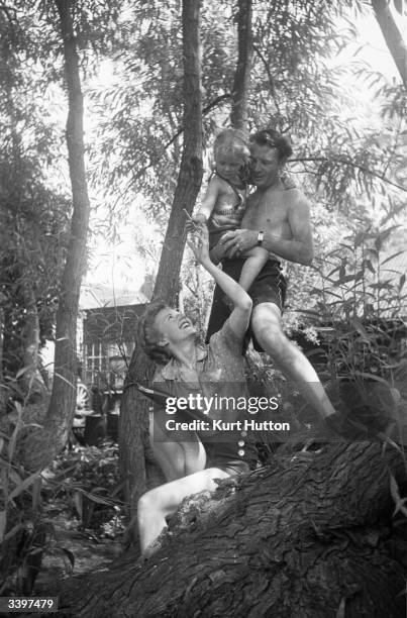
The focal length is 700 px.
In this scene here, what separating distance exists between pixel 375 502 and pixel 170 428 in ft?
2.22

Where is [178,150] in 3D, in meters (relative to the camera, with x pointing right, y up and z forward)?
(-0.18, 1.13, 5.03)

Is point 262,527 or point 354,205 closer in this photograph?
point 262,527

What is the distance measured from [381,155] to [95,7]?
8.67 feet

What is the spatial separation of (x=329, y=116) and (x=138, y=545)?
3500 mm

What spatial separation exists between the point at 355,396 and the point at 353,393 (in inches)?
0.8

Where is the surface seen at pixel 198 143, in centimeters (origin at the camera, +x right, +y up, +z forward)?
(-3, 94, 400)

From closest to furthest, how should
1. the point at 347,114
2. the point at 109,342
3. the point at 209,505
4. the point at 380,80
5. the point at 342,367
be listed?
the point at 209,505 < the point at 342,367 < the point at 380,80 < the point at 109,342 < the point at 347,114

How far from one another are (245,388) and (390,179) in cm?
259

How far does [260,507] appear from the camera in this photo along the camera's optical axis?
2141mm

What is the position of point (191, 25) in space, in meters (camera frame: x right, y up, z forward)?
(-0.07, 1.66, 4.12)

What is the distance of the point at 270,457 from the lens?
2463 millimetres

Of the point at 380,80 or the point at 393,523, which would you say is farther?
the point at 380,80

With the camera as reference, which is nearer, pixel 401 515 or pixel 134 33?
pixel 401 515

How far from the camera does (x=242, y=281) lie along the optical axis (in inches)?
98.8

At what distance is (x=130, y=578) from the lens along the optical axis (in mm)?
2258

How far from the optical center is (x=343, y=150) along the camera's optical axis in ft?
15.2

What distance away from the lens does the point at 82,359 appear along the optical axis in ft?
15.6

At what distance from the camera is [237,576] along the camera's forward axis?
196cm

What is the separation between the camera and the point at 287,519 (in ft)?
6.72

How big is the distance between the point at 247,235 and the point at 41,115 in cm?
445

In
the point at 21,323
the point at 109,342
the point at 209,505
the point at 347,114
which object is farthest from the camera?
the point at 21,323

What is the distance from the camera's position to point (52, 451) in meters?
3.94
